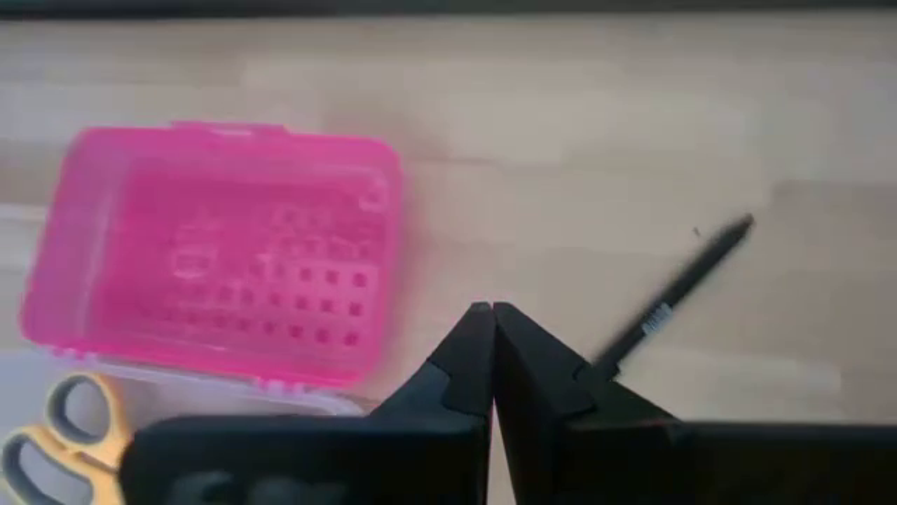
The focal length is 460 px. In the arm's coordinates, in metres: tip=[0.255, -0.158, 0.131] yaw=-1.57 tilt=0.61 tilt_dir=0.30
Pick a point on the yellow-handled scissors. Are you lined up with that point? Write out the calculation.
Yellow-handled scissors: at (86, 455)
Going straight down, the gripper lands at: (520, 342)
Gap right in the picture ≈ -0.240 m
Gap up in the picture ≈ -0.064 m
Picture right, in the arm's axes = (cos(yaw), sin(yaw)) = (cos(-1.57), sin(-1.57)) = (0.001, -1.000)
Picture up, in the arm's axes = (-sin(yaw), cos(yaw)) = (1.000, 0.001)
Move = gap right * picture right + gap up * picture up = -0.240 * (0.001, -1.000) + (-0.064) * (1.000, 0.001) = (-0.064, 0.240) m
Target = tip + move = (0.255, -0.158) + (-0.064, 0.240) = (0.191, 0.082) m
Length of the move = sqrt((-0.064)^2 + 0.240^2) = 0.248 m
Lined up (within 0.02 m)? 0.248 >= 0.02, so no
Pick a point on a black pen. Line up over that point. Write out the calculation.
Black pen: at (655, 314)
Going straight down, the gripper lands at: (520, 342)
Gap right in the picture ≈ 0.069 m
Gap up in the picture ≈ 0.014 m
Picture right, in the arm's axes = (cos(yaw), sin(yaw)) = (cos(-1.57), sin(-1.57)) = (0.001, -1.000)
Picture up, in the arm's axes = (-sin(yaw), cos(yaw)) = (1.000, 0.001)
Move = gap right * picture right + gap up * picture up = 0.069 * (0.001, -1.000) + 0.014 * (1.000, 0.001) = (0.014, -0.069) m
Target = tip + move = (0.255, -0.158) + (0.014, -0.069) = (0.269, -0.227) m
Length of the move = sqrt(0.014^2 + (-0.069)^2) = 0.070 m
Lined up to begin with (within 0.02 m)? 0.070 >= 0.02, so no
